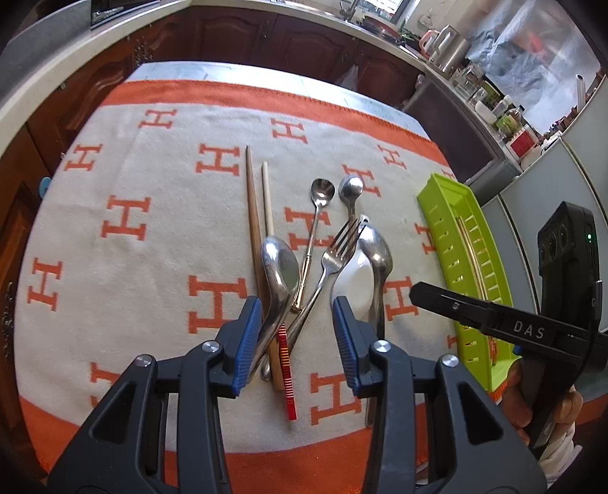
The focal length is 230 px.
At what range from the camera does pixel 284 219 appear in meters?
0.216

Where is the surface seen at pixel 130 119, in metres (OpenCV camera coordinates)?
(-0.215, -0.155, 0.214)

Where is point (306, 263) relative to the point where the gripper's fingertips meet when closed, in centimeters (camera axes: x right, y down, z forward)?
(0.8, -1.5, 6.8)

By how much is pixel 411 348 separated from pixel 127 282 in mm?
262

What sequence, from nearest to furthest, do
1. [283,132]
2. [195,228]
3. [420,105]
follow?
[195,228]
[283,132]
[420,105]

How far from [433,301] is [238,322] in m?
0.132

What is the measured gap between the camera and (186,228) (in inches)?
7.14

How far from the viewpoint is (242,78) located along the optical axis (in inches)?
12.98

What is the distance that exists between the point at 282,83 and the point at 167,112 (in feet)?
0.723

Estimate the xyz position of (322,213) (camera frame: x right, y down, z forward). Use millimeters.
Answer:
(26, -26, 235)

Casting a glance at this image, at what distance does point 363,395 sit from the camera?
0.204ft

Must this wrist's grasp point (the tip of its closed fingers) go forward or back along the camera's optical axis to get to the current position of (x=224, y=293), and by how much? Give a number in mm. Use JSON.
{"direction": "forward", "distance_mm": 38}

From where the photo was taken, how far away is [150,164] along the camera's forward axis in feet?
0.645

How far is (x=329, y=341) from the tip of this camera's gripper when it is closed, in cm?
7.1

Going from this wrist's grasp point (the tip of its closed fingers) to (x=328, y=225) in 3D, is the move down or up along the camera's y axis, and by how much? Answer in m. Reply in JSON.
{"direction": "up", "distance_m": 0.049}

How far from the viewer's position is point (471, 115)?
599mm

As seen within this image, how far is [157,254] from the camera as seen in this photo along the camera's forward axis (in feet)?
0.537

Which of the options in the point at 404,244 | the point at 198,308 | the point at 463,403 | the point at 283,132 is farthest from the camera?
the point at 283,132

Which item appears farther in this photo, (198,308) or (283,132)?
(283,132)

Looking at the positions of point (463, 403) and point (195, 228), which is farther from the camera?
point (195, 228)

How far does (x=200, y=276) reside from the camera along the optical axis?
0.168 m

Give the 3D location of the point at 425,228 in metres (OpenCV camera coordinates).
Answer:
(0.174, -0.016, 0.284)

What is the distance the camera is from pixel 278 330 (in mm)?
160

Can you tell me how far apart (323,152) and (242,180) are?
0.117m

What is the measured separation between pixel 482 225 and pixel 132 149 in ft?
1.613

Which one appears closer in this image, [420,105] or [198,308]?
[198,308]

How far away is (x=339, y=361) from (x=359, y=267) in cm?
8.2
